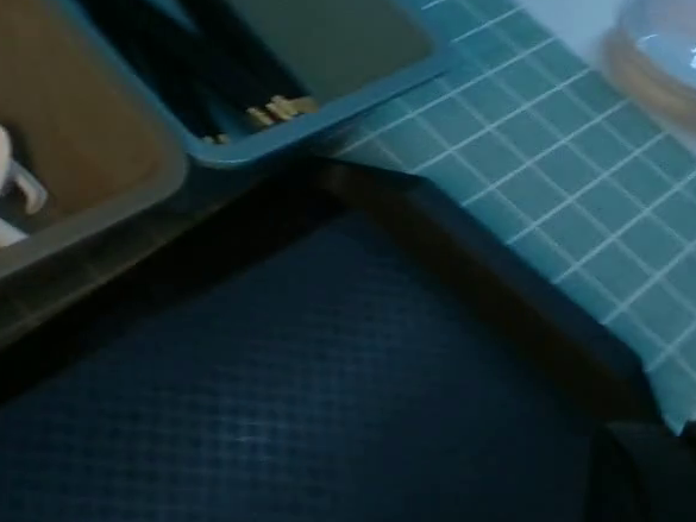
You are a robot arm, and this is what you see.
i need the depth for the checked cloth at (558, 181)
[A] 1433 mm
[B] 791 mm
B
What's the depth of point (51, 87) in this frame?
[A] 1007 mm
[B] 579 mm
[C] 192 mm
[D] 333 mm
B
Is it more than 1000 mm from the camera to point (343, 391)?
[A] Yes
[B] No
B
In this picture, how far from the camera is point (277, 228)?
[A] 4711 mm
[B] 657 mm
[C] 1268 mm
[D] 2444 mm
B
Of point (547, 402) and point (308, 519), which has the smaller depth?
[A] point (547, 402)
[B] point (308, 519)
B
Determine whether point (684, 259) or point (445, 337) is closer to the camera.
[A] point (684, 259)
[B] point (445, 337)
B
